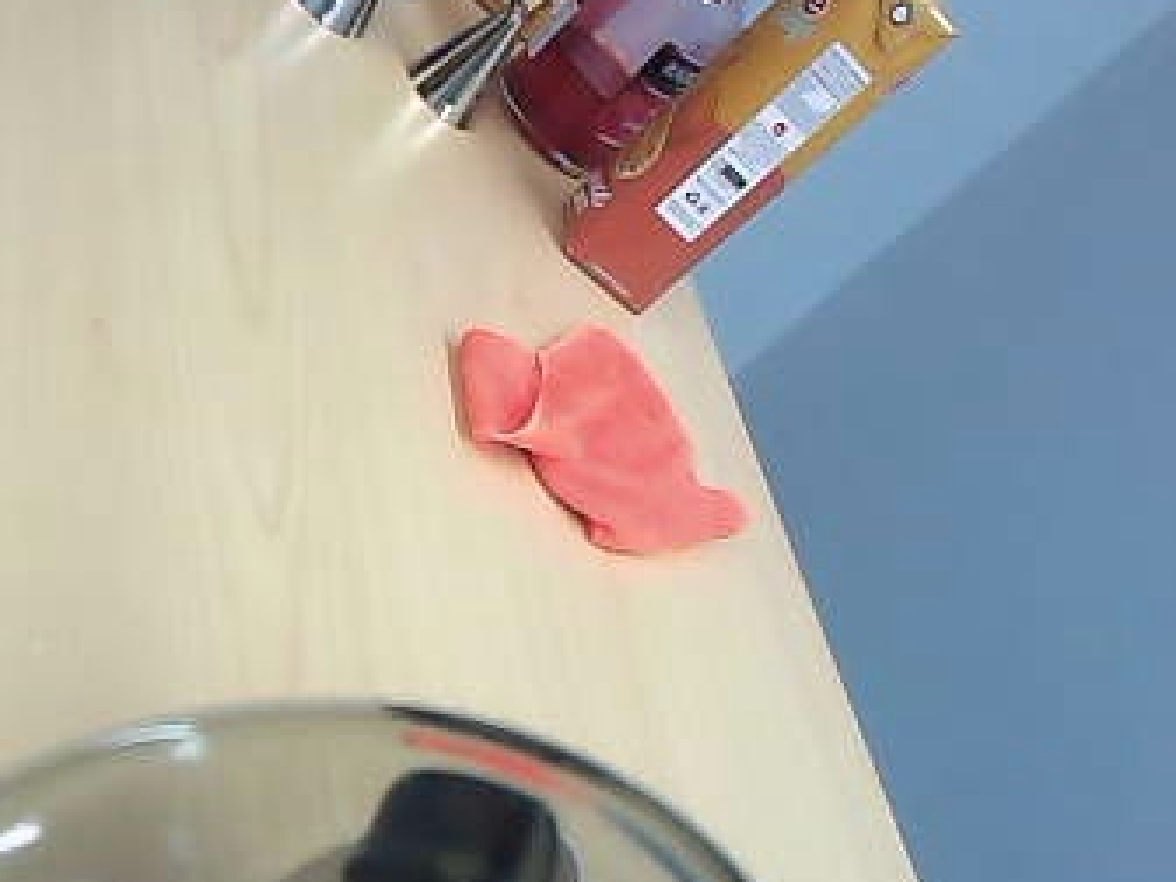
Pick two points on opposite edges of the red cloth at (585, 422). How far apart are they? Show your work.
True size ~ 16.4 cm
Edge pixels: (478, 330), (720, 538)
Size in the image = sqrt((720 - 478)**2 + (538 - 330)**2) = 319 px
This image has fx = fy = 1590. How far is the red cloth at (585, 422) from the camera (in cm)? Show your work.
Depth = focal length * true size / size in the image = 1590 * 16.4 / 319 = 81.7 cm
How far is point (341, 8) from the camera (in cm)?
87.3
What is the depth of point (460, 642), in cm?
60.9
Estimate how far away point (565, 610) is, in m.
0.677
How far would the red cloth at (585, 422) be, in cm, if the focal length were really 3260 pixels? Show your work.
Depth = focal length * true size / size in the image = 3260 * 16.4 / 319 = 167.6 cm
